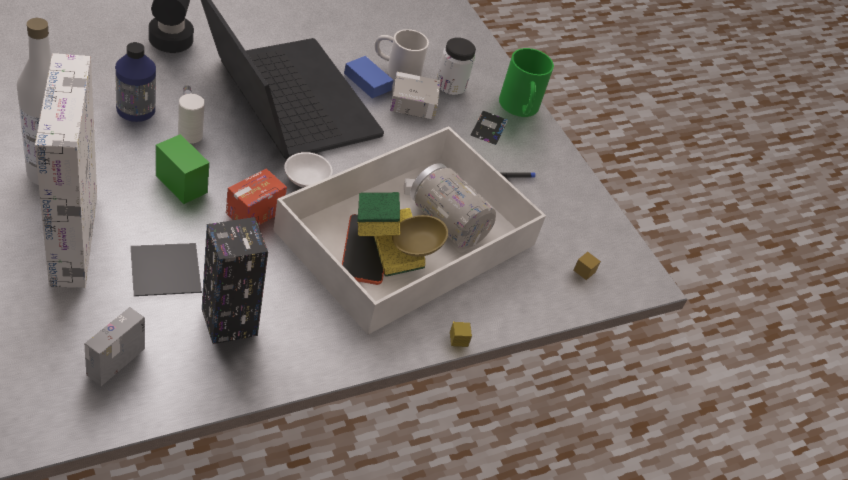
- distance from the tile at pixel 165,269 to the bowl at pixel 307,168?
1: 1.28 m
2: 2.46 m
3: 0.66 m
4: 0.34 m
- 4: 0.34 m
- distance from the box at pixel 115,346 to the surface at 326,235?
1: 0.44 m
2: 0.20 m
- 1: 0.44 m
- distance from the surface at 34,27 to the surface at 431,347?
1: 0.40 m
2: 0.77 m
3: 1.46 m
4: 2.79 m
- 2: 0.77 m
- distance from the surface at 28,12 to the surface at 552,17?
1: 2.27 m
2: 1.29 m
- 1: 2.27 m
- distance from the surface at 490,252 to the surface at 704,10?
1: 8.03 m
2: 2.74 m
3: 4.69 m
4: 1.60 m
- 2: 2.74 m
